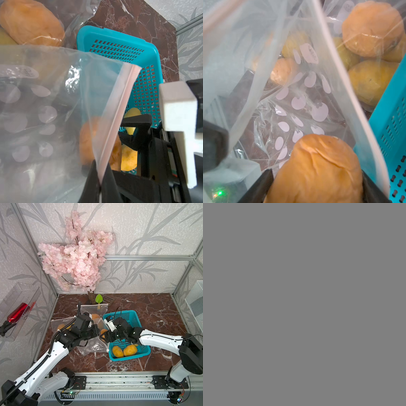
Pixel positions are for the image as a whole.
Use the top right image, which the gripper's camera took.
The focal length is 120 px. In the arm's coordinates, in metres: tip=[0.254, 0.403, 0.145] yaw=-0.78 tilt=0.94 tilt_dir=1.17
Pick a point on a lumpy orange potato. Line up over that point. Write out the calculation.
Lumpy orange potato: pixel (318, 170)
Going straight down, the gripper lands at: (313, 174)
Gap right in the image ~ 0.016 m
Gap up in the image ~ 0.005 m
Image right, in the arm's axes = (cos(yaw), sin(yaw)) = (cos(-0.78), sin(-0.78)) = (0.711, -0.703)
Image up, in the arm's axes = (-sin(yaw), cos(yaw)) = (0.703, 0.711)
Move = gap right * image right + gap up * image up = 0.016 * (0.711, -0.703) + 0.005 * (0.703, 0.711) = (0.015, -0.008) m
Target = tip + move = (0.254, 0.403) + (0.015, -0.008) = (0.269, 0.395) m
Length of the move = sqrt(0.015**2 + (-0.008)**2) = 0.017 m
Lined up already (within 0.02 m)? 0.017 < 0.02, so yes
